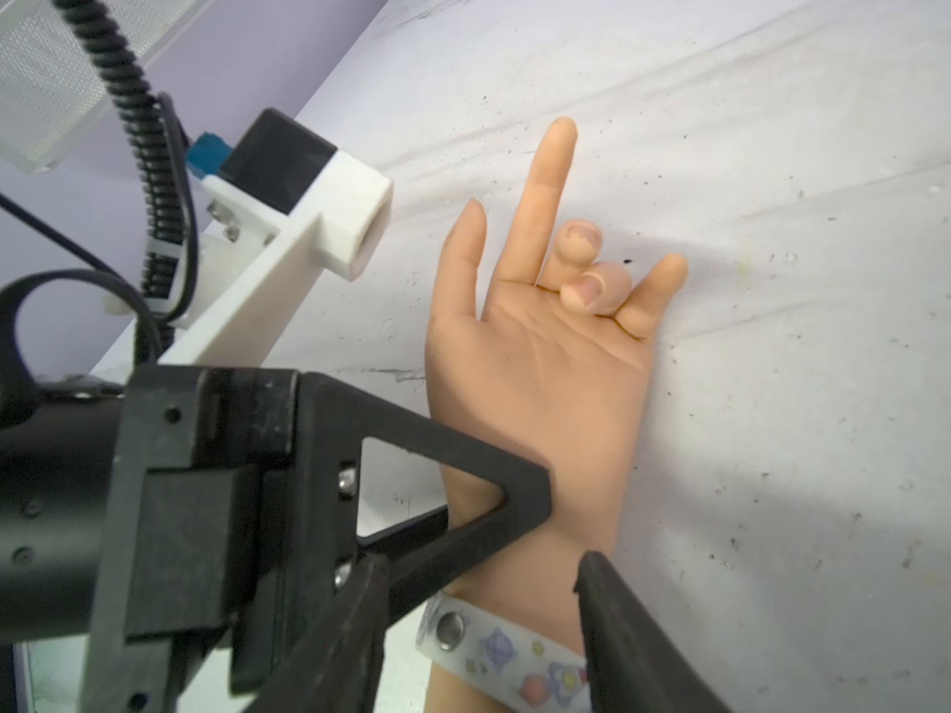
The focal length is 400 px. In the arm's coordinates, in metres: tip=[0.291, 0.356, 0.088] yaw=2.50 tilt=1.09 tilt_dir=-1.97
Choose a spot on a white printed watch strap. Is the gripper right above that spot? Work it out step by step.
White printed watch strap: pixel (502, 654)
Spot straight below the gripper: (531, 590)
Offset right in the image ≈ -0.007 m
Offset up in the image ≈ -0.015 m
Image right, in the arm's axes = (cos(yaw), sin(yaw)) = (cos(2.50), sin(2.50)) = (-0.801, 0.598)
Image up, in the arm's axes = (-sin(yaw), cos(yaw)) = (-0.598, -0.801)
Move = offset right × image right + offset up × image up = -0.007 × (-0.801, 0.598) + (-0.015) × (-0.598, -0.801) = (0.015, 0.008) m
Goal = tip + move = (0.291, 0.356) + (0.015, 0.008) = (0.306, 0.364) m
Distance to move = √(0.015² + 0.008²) = 0.017 m
Lined up (within 0.02 m)? 0.017 < 0.02, so yes
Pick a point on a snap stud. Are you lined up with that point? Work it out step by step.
Snap stud: pixel (450, 624)
Spot straight below the gripper: (531, 590)
Offset right in the image ≈ -0.022 m
Offset up in the image ≈ -0.009 m
Image right, in the arm's axes = (cos(yaw), sin(yaw)) = (cos(2.50), sin(2.50)) = (-0.801, 0.598)
Image up, in the arm's axes = (-sin(yaw), cos(yaw)) = (-0.598, -0.801)
Move = offset right × image right + offset up × image up = -0.022 × (-0.801, 0.598) + (-0.009) × (-0.598, -0.801) = (0.023, -0.006) m
Goal = tip + move = (0.291, 0.356) + (0.023, -0.006) = (0.314, 0.350) m
Distance to move = √(0.023² + (-0.006)²) = 0.024 m
Lined up (within 0.02 m)? 0.024 ≥ 0.02, so no
